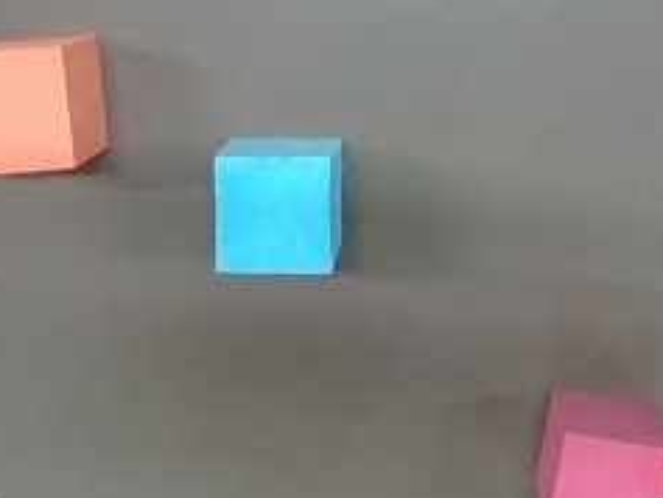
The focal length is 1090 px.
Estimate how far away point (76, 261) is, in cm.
61.2
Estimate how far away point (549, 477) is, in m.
0.580
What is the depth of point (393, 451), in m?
0.625
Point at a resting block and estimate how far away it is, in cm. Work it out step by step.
Position in the image: (278, 188)
Opposite edges: (216, 205), (339, 205)
Span in pixels = 339 - 216 = 123 px
Real span ≈ 6.1 cm
Depth = focal length · real span / span in pixels = 1090 · 6.1 / 123 = 54.1 cm
